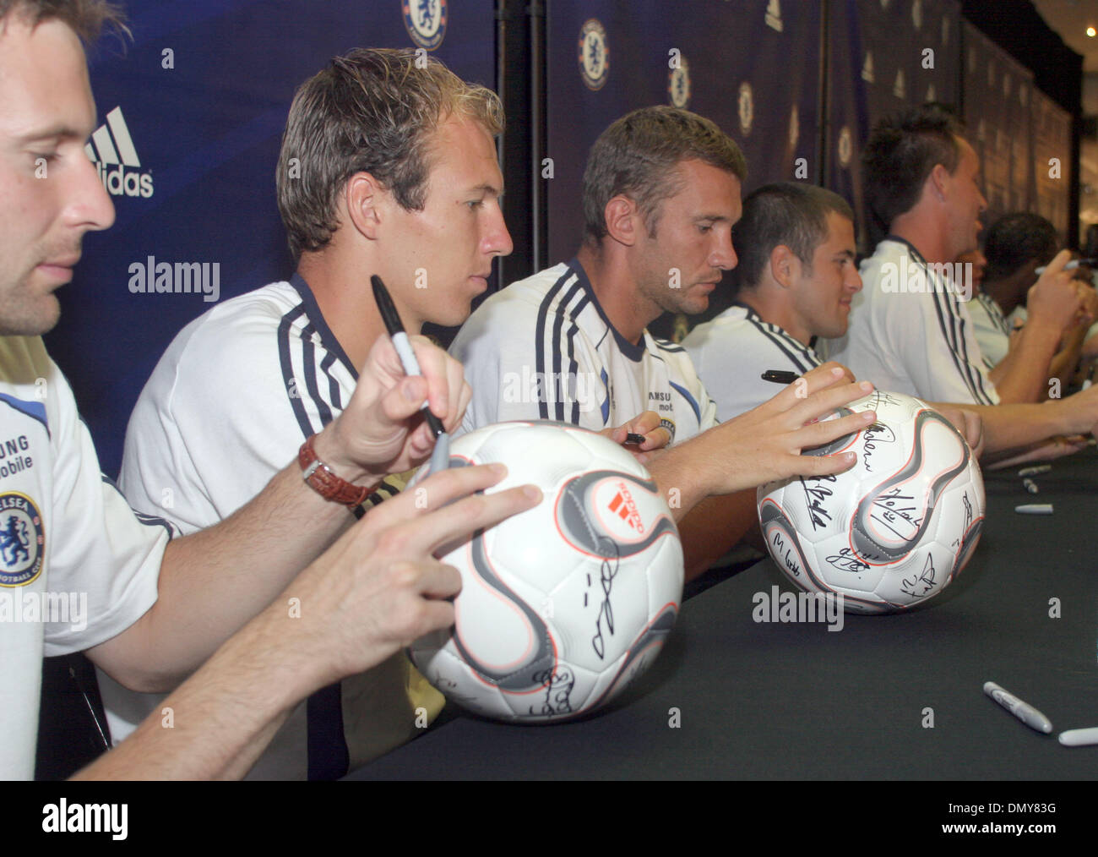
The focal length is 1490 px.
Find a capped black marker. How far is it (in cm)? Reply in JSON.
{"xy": [402, 344], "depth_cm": 109.6}
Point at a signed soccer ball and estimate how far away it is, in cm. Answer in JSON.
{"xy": [558, 579], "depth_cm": 107.2}
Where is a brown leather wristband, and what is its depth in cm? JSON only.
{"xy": [328, 479], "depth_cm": 118.6}
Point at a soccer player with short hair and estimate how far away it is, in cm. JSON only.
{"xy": [317, 334], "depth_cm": 143.0}
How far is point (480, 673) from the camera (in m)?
1.08
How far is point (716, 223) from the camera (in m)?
2.07
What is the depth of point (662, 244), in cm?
201.6
